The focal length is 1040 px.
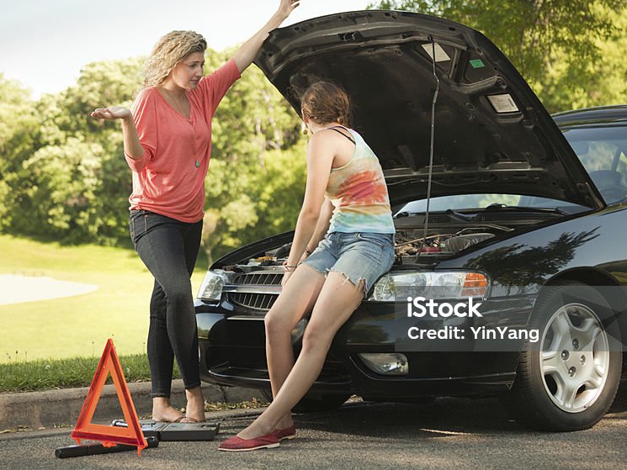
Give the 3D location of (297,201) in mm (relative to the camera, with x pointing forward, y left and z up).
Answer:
(61979, 952, 2003)

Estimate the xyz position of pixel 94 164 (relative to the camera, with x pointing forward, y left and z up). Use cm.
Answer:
(6186, 1300, 420)

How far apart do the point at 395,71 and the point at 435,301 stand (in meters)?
1.53

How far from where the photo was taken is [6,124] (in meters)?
67.2

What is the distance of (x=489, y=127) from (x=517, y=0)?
953 cm

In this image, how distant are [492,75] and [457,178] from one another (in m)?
1.29

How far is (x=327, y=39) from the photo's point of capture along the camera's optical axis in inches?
229

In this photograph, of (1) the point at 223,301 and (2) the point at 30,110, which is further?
(2) the point at 30,110

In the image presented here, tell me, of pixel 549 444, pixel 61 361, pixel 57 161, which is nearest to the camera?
pixel 549 444

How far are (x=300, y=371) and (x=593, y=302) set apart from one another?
5.36 ft

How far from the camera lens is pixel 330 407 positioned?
6450mm

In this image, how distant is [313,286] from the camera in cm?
534

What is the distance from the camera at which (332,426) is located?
588cm

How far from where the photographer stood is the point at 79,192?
63.6 meters

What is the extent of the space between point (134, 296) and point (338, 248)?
47.8 m

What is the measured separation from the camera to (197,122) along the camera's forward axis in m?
5.88

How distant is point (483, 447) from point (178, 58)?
2628 millimetres

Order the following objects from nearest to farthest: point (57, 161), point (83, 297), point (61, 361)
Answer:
point (61, 361)
point (83, 297)
point (57, 161)

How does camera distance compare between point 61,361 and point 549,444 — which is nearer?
point 549,444

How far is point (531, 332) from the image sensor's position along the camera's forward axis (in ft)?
17.1

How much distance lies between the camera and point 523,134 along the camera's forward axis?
5810mm

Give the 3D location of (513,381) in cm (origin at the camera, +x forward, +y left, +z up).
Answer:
(521, -100, -73)
